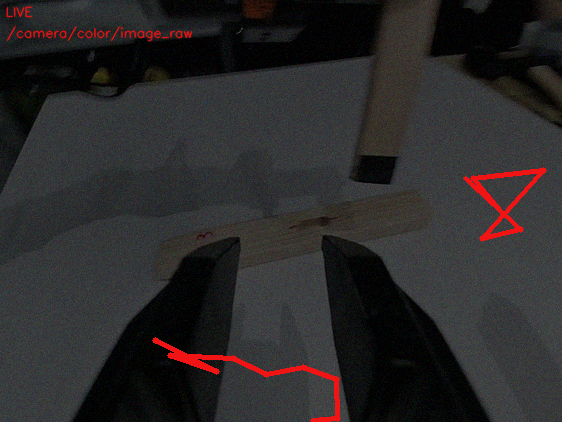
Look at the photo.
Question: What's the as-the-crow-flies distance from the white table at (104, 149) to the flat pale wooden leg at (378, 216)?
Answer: 33.3 cm

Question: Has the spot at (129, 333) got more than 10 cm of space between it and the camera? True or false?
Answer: false

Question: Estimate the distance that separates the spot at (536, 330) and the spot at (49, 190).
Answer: 46.2 cm

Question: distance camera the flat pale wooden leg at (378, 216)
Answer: 23.8 cm

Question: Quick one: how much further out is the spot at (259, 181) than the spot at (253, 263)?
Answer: 7.2 cm

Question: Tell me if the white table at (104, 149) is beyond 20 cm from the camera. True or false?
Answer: true

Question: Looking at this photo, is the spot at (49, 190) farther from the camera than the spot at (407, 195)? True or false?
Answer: true

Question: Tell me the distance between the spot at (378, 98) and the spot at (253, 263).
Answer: 14.9 cm

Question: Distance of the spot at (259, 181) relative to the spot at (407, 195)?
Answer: 15.1 cm

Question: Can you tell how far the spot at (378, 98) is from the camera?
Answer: 14.6 cm

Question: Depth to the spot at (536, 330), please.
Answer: 19.0 cm

